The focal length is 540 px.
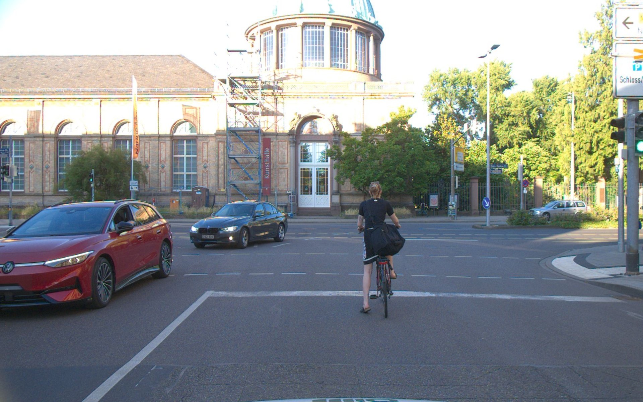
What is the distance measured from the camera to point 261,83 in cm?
4431

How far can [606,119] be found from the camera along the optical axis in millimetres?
44390

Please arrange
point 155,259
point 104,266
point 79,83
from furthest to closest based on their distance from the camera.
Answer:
1. point 79,83
2. point 155,259
3. point 104,266

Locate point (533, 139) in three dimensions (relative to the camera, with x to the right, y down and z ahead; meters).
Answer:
(27.97, -7.47, 73.14)

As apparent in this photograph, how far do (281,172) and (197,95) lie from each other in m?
9.44

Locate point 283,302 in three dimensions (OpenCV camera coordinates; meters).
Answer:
(-0.66, 1.50, 8.15)

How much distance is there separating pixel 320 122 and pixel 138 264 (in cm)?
3630

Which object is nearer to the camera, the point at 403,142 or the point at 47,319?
the point at 47,319

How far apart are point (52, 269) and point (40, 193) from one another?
43.6 metres

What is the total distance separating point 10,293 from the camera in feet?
24.2

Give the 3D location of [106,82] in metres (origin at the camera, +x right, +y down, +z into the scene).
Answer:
(-19.44, -9.69, 47.71)

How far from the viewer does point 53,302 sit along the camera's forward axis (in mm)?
7404

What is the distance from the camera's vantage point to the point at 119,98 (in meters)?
45.4

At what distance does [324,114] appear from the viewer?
147 feet

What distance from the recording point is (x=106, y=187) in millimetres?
41958

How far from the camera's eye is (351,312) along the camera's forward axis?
291 inches

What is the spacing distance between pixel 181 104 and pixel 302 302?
4038 cm

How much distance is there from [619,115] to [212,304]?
1903 inches

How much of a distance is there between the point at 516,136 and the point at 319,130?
3783 centimetres

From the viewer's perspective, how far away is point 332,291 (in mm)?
9024

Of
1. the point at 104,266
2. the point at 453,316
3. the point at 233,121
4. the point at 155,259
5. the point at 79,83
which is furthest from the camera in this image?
the point at 79,83

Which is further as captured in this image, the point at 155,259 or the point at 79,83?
the point at 79,83

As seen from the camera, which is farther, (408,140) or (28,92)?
(28,92)
